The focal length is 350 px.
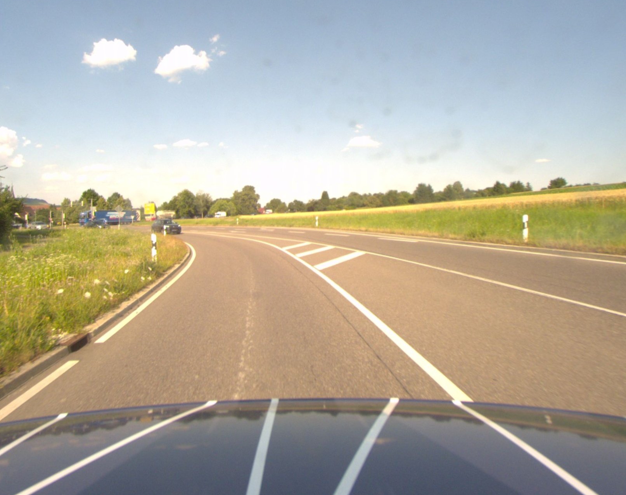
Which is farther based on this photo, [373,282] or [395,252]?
[395,252]

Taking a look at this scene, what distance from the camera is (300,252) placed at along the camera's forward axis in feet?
49.6

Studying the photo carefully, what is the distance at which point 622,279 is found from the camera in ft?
25.8

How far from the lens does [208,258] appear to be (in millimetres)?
14605

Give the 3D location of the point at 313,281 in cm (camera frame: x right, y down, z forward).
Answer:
(-5, 82, 885)

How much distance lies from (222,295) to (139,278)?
2.22 metres

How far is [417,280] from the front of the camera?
28.9 ft

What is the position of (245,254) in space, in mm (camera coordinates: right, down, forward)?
(-3059, 310, 15358)

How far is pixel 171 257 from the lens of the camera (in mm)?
12075

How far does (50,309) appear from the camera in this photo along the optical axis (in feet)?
17.6

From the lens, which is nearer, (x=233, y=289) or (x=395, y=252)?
(x=233, y=289)

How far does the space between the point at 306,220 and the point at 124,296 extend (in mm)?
34051

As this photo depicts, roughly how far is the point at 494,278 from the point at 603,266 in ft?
10.0

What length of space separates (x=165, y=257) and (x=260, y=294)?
17.7ft

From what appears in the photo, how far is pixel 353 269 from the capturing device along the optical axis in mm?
10535

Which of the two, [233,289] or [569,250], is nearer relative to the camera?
[233,289]

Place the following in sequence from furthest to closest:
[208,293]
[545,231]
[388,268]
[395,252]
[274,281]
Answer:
1. [545,231]
2. [395,252]
3. [388,268]
4. [274,281]
5. [208,293]

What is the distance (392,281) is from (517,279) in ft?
8.64

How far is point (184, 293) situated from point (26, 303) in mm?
3062

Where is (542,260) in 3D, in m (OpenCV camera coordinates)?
(6.33, 0.33, 10.72)

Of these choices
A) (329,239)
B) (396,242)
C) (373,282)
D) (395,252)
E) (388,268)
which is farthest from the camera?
(329,239)

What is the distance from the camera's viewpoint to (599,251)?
10.4 metres

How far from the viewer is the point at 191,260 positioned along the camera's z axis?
14.1 m
